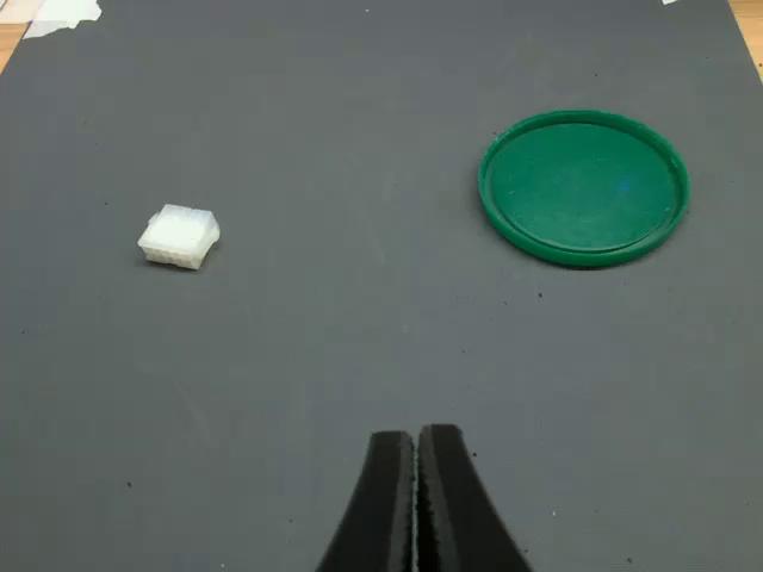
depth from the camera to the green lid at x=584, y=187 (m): 0.30
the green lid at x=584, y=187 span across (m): 0.08
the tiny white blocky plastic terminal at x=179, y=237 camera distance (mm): 298
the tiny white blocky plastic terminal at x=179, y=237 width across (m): 0.03
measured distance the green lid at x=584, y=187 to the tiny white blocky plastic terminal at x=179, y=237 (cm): 17
